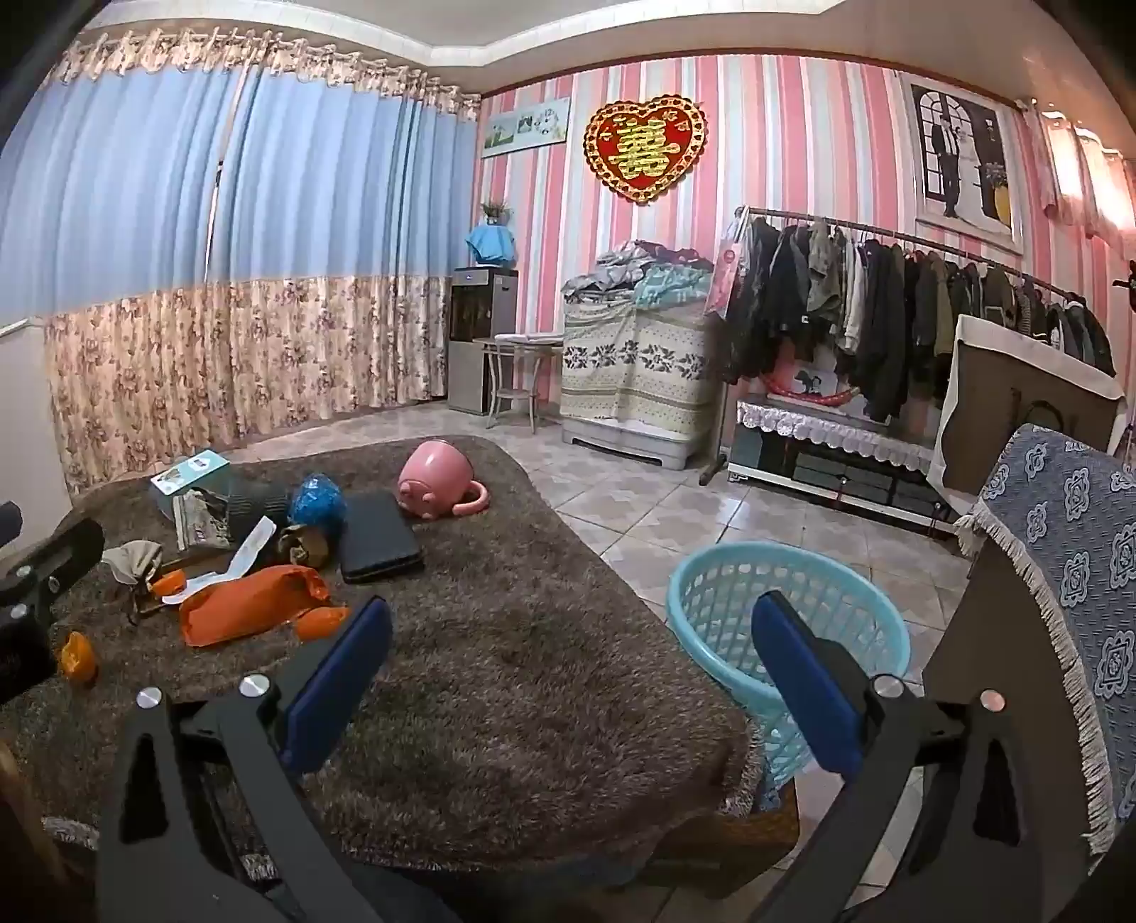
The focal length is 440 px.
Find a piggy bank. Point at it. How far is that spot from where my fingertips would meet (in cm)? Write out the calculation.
Where the fingertips would meet: pixel (572, 586), depth ≈ 12.9 cm
Piggy bank: pixel (435, 478), depth ≈ 45.9 cm
Ahead = object depth − fingertip depth = 45.9 − 12.9 = 33.0 cm
Right of the fingertips ≈ -14.5 cm
Down from the fingertips ≈ -2.3 cm
Distance = √(ahead² + right² + down²) = √(33.0² + (-14.5)² + (-2.3)²) = 36.1 cm
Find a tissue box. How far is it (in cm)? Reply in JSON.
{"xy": [206, 472], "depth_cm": 41.5}
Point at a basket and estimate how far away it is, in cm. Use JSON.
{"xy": [716, 588], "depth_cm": 45.9}
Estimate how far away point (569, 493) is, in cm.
181.8
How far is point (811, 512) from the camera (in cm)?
175.1
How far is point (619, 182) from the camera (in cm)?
231.1
